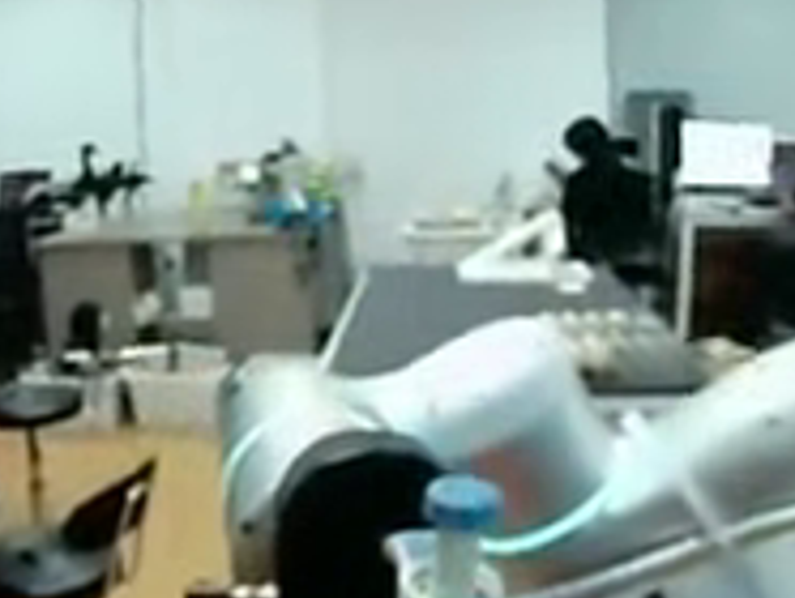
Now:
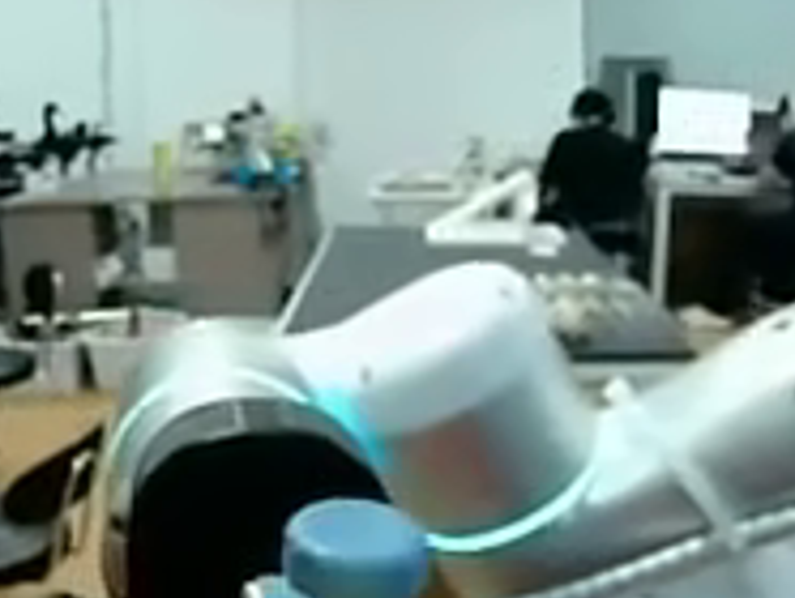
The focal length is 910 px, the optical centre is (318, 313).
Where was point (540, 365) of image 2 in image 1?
[568, 399]
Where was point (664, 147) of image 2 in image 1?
[688, 180]
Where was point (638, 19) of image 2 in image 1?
[661, 54]
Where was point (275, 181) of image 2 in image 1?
[308, 220]
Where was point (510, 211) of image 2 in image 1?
[538, 248]
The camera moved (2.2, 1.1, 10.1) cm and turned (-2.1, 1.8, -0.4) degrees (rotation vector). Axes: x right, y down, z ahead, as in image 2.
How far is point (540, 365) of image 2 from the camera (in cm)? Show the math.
In image 1: (568, 399)
Lens distortion: small
With the camera's turn undone = (568, 399) rotated by (2.1, -1.8, 0.4) degrees = (536, 367)
Shift in x = 536 − 540 = -4 px, too small to triangulate
Estimated depth ≈ 37.0 cm
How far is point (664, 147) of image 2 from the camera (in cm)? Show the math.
In image 1: (688, 180)
Lens distortion: too large to triangulate
Estimated depth ≈ 457.8 cm
